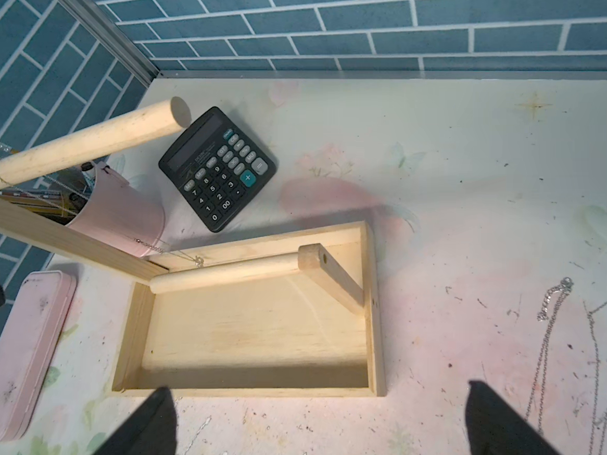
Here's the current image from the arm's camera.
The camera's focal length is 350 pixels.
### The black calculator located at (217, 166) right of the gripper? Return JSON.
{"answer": false}

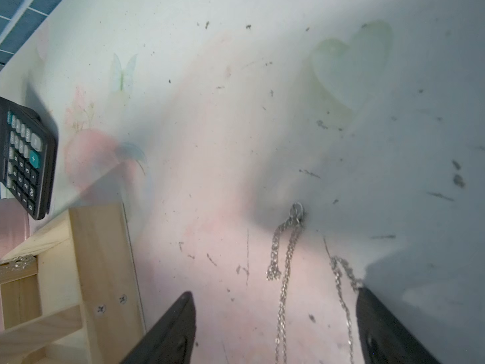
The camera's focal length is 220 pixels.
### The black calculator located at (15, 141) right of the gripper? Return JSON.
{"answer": false}

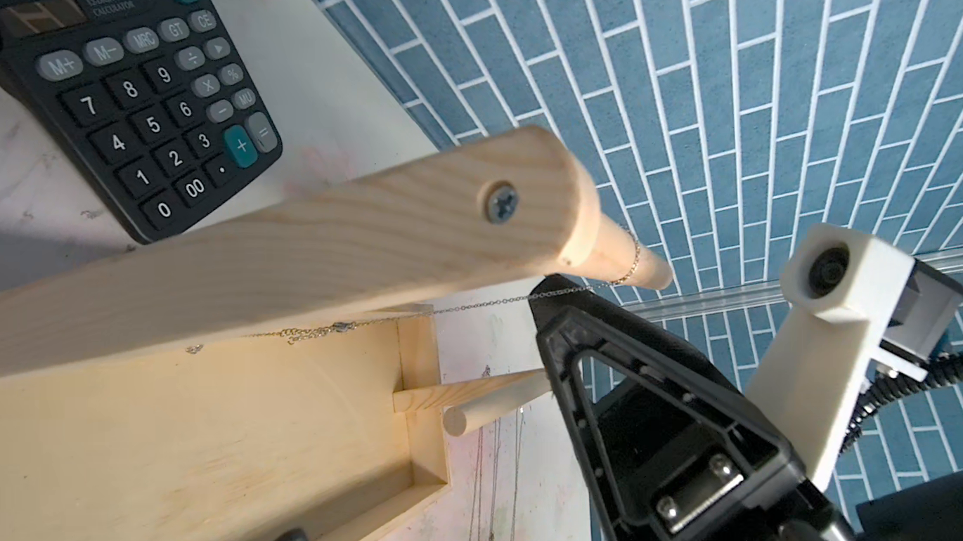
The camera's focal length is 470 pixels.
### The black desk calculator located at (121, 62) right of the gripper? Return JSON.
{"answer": false}

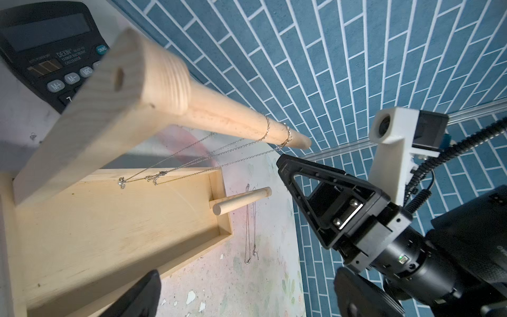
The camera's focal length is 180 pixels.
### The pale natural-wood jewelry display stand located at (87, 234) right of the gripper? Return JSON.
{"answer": false}

